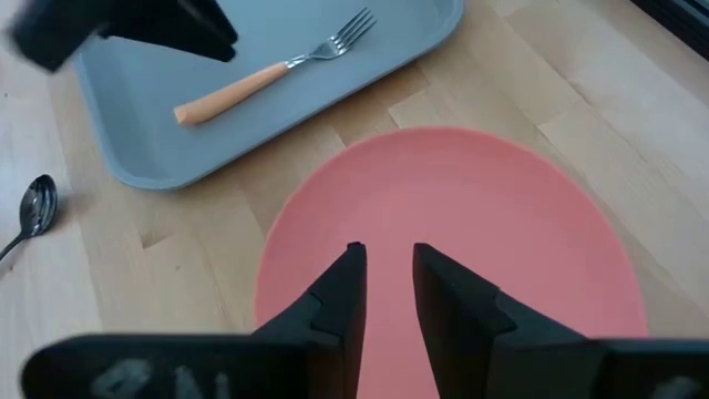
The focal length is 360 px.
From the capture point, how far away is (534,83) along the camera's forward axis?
0.30 m

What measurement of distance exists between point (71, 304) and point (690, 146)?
49.8cm

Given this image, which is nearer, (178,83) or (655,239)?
(655,239)

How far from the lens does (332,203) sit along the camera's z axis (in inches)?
10.99

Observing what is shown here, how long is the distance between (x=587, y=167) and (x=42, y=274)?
0.45 metres

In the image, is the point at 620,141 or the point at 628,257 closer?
the point at 628,257

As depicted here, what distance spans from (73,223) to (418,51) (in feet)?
1.10

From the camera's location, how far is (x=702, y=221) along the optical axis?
249 mm

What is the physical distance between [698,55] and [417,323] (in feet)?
1.05

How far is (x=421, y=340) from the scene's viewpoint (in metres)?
0.24

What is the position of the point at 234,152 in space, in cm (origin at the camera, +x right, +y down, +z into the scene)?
(-9.7, -3.9, 29.1)

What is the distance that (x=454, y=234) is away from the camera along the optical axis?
26.6 cm

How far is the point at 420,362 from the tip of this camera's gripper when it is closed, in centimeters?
16.2

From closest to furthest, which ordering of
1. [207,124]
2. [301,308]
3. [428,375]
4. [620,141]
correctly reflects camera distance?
1. [301,308]
2. [428,375]
3. [620,141]
4. [207,124]

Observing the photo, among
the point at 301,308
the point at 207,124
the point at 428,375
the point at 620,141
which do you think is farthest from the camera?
the point at 207,124

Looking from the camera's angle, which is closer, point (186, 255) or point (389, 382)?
point (389, 382)

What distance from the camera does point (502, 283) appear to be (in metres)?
0.25

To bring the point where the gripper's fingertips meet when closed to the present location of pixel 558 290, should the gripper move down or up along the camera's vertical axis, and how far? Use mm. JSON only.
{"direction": "down", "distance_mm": 43}

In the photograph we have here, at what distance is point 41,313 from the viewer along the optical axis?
0.29 m

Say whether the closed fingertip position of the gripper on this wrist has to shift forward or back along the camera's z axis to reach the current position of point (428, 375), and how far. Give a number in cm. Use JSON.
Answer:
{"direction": "forward", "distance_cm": 12.7}

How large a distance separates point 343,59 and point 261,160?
0.401 ft

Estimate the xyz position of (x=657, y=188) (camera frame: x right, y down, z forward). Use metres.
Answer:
(0.224, -0.009, 0.261)

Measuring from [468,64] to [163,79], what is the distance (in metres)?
0.29

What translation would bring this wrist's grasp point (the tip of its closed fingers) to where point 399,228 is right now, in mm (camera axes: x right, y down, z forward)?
(24, 3, 164)

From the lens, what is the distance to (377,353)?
24.5cm

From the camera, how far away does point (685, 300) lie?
23.4 centimetres

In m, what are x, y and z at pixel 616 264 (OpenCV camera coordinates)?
(0.179, 0.043, 0.241)
